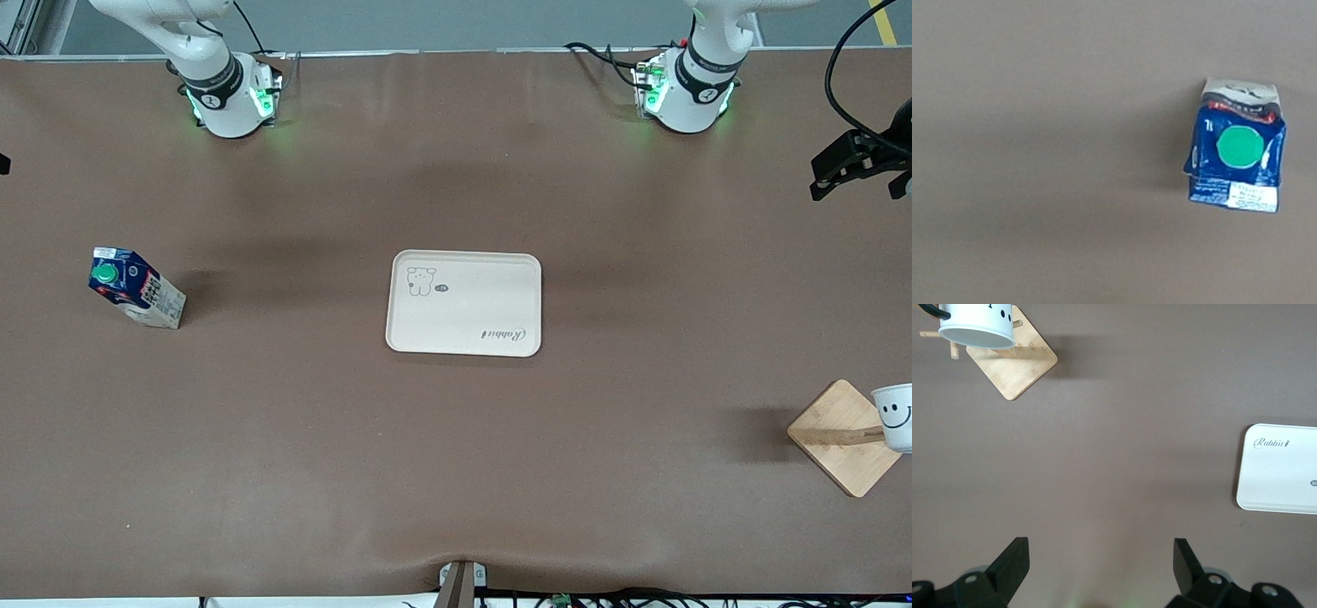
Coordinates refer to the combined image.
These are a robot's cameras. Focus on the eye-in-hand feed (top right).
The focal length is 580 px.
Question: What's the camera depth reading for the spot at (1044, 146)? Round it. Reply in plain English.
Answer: The spot at (1044, 146) sits about 0.67 m away.

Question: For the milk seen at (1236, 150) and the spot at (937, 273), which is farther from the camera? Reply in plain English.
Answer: I'd go with the spot at (937, 273).

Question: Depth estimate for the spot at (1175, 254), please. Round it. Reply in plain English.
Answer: Approximately 0.67 m.

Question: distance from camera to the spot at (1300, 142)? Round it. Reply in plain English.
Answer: That's 0.61 m.

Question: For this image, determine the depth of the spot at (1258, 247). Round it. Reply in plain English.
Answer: Around 0.65 m.

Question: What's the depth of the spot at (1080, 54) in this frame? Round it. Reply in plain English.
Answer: Its depth is about 0.64 m.

